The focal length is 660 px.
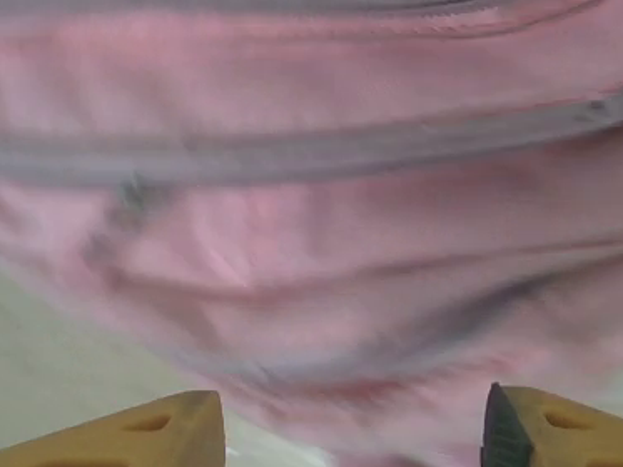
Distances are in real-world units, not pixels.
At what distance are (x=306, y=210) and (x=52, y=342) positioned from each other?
7.40 inches

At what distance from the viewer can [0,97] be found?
17.1 centimetres

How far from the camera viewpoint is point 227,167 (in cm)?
15.3

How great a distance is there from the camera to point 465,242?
15.5 centimetres

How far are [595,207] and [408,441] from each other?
82 mm

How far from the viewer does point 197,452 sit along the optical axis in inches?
3.34

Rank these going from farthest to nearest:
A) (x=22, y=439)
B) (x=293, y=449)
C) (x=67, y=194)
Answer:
1. (x=22, y=439)
2. (x=293, y=449)
3. (x=67, y=194)

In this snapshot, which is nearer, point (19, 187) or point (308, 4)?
point (308, 4)

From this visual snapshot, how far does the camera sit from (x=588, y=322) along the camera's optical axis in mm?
169

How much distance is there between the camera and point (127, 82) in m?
0.159

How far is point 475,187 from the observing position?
6.00 inches

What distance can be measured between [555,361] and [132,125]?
0.123 m

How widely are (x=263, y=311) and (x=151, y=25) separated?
75 millimetres

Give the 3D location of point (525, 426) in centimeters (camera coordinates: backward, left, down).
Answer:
(-7.8, -2.5, 2.3)

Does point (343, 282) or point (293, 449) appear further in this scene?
point (293, 449)

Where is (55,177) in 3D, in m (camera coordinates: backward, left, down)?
(-0.167, 0.063, -0.014)

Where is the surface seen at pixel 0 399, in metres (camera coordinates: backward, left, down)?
(-0.313, 0.140, 0.075)

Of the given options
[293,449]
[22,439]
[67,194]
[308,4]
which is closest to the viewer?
[308,4]

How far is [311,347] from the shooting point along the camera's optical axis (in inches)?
6.55

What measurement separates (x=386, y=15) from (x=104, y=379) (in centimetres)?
20.7

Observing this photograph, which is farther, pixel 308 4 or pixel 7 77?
pixel 7 77

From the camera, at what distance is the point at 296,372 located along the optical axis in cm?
17.0

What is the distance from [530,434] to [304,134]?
89 millimetres
